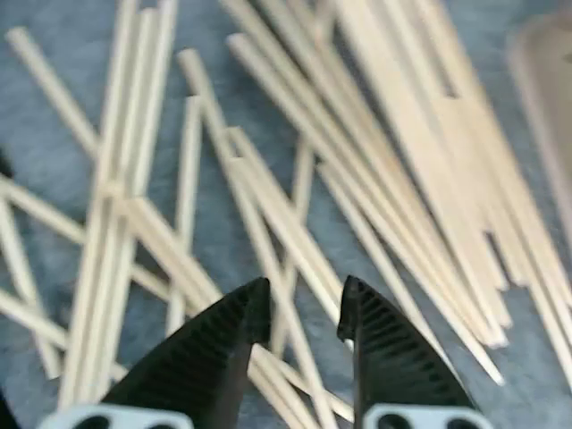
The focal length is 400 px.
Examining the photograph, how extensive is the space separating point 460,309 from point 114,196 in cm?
15.8

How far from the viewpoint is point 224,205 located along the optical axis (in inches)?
6.95

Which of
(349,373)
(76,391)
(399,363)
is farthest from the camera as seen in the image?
(349,373)

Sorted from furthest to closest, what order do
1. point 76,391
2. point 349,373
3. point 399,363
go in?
point 349,373 > point 76,391 > point 399,363

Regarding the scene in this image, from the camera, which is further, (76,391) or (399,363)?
(76,391)

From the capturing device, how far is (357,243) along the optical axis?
0.183m

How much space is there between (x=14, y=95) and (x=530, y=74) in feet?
0.744

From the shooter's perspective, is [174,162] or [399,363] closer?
[399,363]

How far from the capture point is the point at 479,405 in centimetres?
18.9

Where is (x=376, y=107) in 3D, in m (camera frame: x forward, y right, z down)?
(0.185, 0.037, -0.049)

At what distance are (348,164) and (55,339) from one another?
5.49 inches

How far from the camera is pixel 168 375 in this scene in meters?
0.085

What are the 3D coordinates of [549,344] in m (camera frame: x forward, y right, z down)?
(0.192, 0.120, 0.062)

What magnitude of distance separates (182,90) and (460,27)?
131 mm

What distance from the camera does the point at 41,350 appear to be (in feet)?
0.543

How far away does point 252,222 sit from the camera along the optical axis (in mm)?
176

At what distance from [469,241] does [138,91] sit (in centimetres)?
15.9

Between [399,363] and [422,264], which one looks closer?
[399,363]

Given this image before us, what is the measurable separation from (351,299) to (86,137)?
0.129 meters

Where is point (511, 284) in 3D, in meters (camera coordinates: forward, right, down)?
(0.190, 0.101, 0.033)

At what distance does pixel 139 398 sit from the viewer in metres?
0.078

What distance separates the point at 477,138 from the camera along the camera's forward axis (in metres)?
0.185

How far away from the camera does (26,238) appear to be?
169 mm
